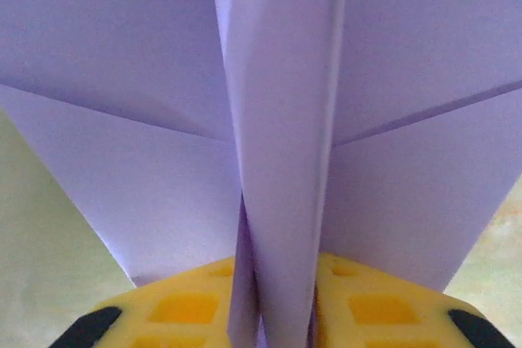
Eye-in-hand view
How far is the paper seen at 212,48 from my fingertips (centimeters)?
5.2 cm
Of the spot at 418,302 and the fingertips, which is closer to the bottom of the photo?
the spot at 418,302
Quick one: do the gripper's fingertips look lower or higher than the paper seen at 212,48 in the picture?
lower
